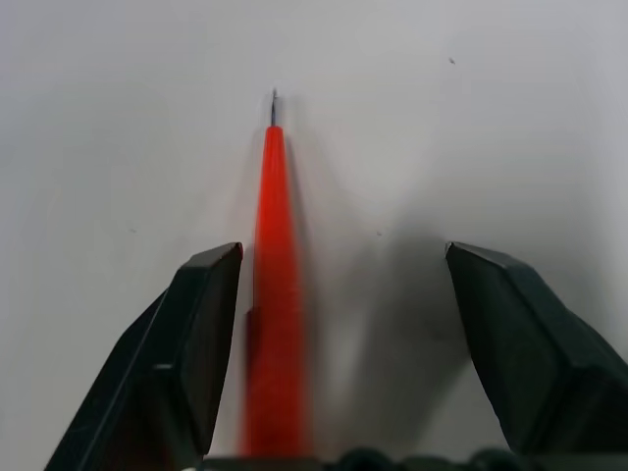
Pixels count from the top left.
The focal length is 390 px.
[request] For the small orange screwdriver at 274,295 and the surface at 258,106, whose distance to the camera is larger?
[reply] the surface at 258,106
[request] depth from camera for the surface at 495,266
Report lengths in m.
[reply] 0.076 metres
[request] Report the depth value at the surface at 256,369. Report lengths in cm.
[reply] 8.4 centimetres
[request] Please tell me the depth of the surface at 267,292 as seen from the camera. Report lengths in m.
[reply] 0.092 metres
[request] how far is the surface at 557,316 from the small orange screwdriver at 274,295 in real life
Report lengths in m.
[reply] 0.057 metres
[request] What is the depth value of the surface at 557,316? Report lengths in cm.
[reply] 6.4 centimetres
